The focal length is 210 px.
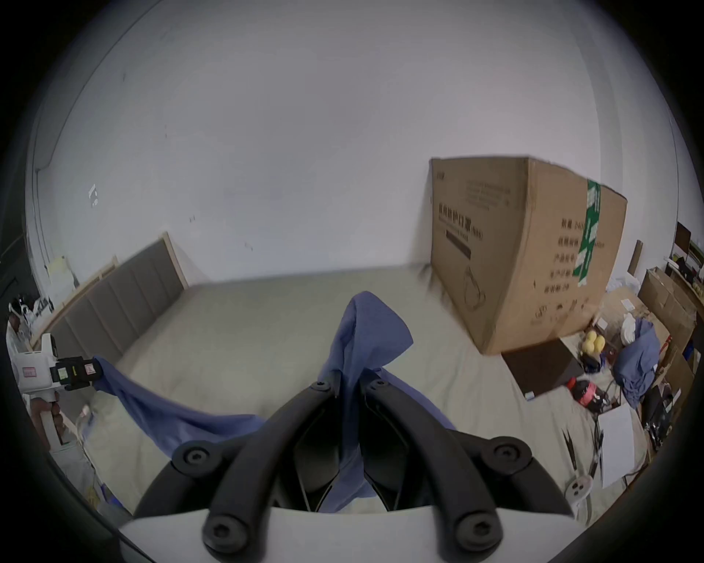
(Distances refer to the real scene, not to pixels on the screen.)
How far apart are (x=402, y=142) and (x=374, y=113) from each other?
171mm

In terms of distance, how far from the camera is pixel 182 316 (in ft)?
2.508

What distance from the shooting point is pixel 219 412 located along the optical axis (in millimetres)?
389

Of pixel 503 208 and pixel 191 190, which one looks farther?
pixel 191 190

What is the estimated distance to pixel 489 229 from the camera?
44.3 cm

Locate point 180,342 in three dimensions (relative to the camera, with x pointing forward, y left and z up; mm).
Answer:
(614, 668, -234)

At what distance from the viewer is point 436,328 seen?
60.0 cm

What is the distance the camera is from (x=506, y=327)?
0.432 meters

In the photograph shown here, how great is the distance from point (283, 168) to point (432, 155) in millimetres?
662

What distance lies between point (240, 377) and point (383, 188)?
0.893 meters

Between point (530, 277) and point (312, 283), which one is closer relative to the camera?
point (530, 277)

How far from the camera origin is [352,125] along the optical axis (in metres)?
0.715

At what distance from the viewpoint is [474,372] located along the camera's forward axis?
0.443m

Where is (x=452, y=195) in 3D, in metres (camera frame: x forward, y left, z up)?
(0.661, -0.364, 0.316)

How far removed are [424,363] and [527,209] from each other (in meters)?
0.431

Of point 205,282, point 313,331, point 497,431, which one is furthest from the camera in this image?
point 205,282

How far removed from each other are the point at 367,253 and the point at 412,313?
1.451 ft

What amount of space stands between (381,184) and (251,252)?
745 mm

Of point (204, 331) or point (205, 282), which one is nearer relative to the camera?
point (204, 331)

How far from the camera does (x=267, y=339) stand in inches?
24.46

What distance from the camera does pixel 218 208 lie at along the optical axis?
0.914 m

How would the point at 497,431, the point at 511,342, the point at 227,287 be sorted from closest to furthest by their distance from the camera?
the point at 497,431 → the point at 511,342 → the point at 227,287

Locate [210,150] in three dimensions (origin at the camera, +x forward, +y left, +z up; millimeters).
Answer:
(757, 718, 665)
